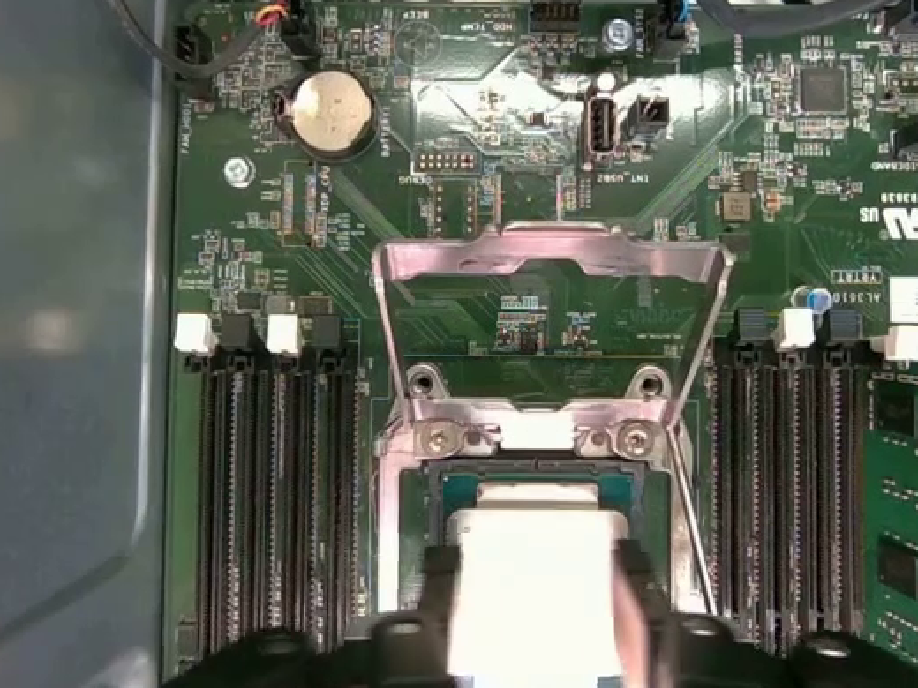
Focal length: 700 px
The depth of the chip at 823,83 is 0.175 m.
Edge to edge, the chip at 823,83 spans 0.012 m.
